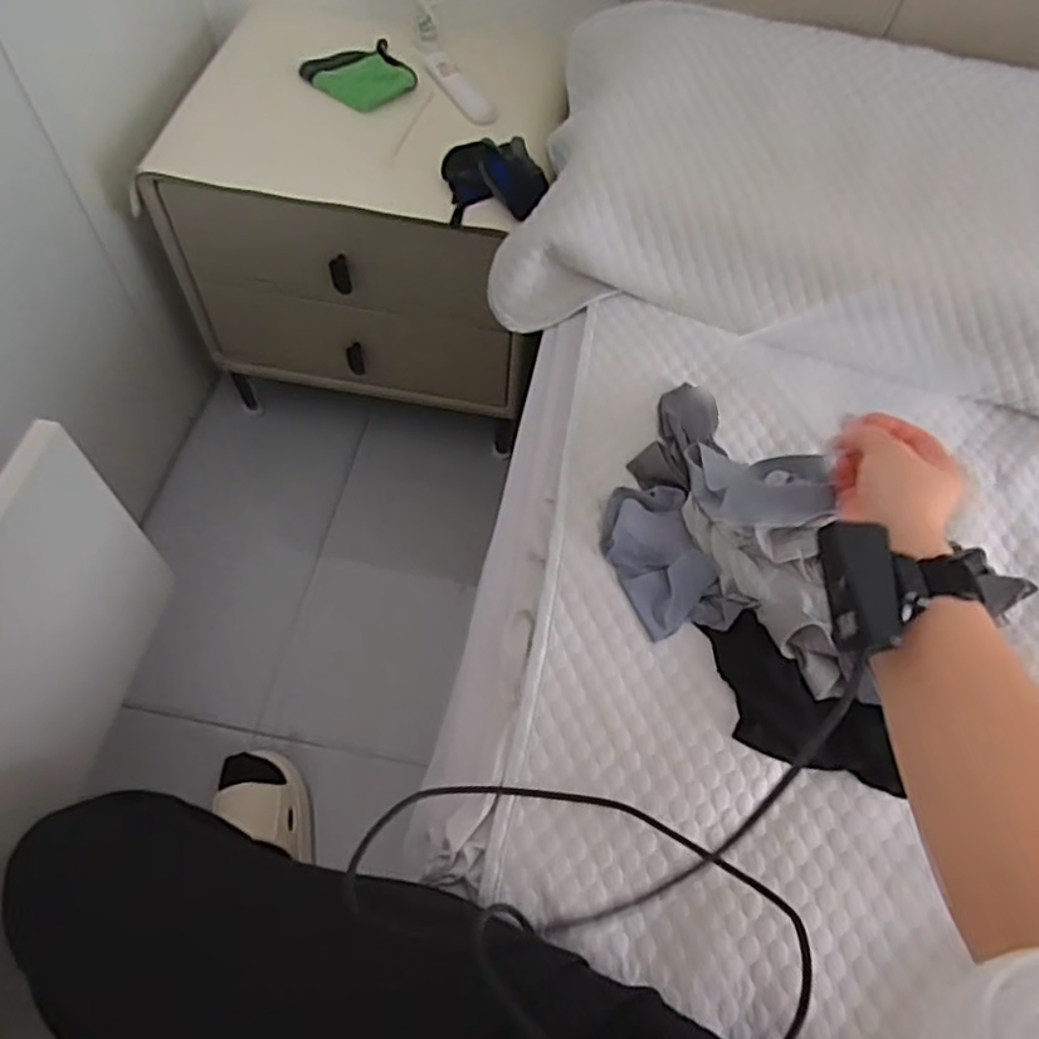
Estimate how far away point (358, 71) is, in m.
0.950
